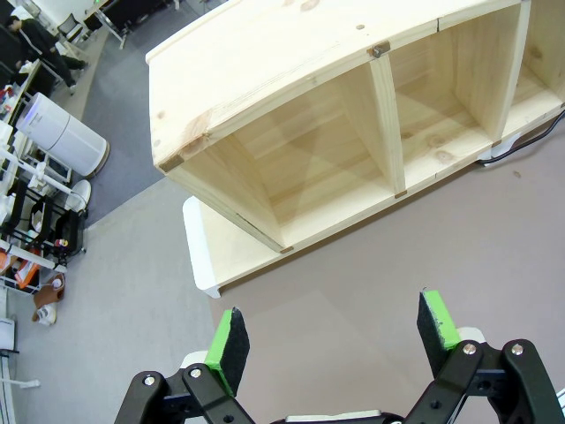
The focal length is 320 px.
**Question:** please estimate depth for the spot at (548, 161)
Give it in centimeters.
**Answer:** 41.9 cm from the camera.

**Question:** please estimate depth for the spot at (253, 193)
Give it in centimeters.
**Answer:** 44.9 cm from the camera.

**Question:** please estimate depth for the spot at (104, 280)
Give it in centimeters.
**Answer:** 176.3 cm from the camera.

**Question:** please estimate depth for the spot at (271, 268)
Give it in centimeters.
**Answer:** 55.4 cm from the camera.

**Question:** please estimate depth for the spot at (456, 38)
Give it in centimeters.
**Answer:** 35.6 cm from the camera.

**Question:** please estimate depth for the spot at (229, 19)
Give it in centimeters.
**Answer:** 29.5 cm from the camera.

